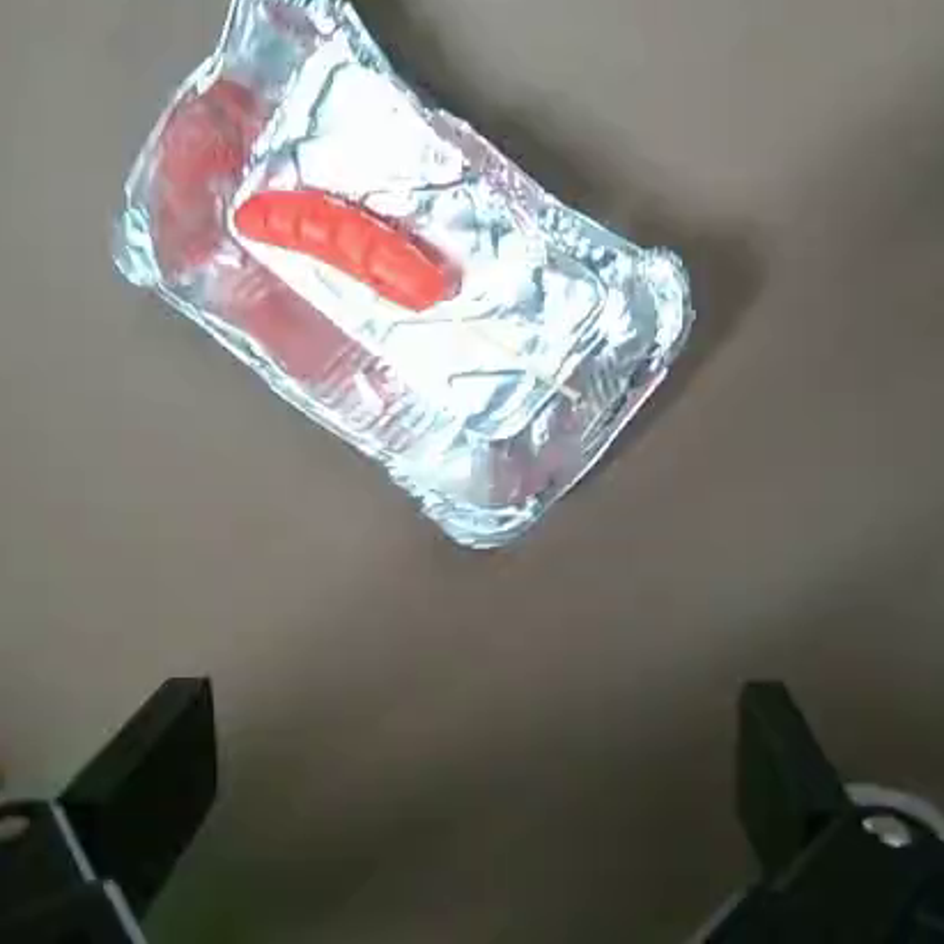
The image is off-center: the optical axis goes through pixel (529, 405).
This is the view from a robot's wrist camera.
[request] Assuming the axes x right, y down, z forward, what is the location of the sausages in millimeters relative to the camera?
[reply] (-86, -70, 400)
